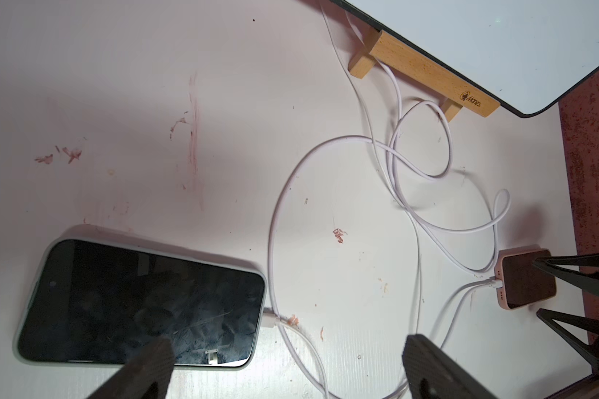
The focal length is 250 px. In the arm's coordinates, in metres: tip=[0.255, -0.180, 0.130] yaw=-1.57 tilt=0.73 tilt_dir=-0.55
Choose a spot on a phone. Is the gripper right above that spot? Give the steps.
Phone: pixel (115, 296)
Spot straight below the gripper: (230, 294)
Offset right in the image ≈ -0.077 m
Offset up in the image ≈ 0.005 m
Image right, in the arm's axes = (cos(yaw), sin(yaw)) = (cos(-1.57), sin(-1.57)) = (0.001, -1.000)
Image up, in the arm's axes = (-sin(yaw), cos(yaw)) = (1.000, 0.001)
Move = offset right · image right + offset up · image up = -0.077 · (0.001, -1.000) + 0.005 · (1.000, 0.001) = (0.005, 0.077) m
Target = tip + move = (0.255, -0.180) + (0.005, 0.077) = (0.260, -0.103) m
Distance to move = √(0.005² + 0.077²) = 0.077 m
Lined up (within 0.02 m)? 0.077 ≥ 0.02, so no
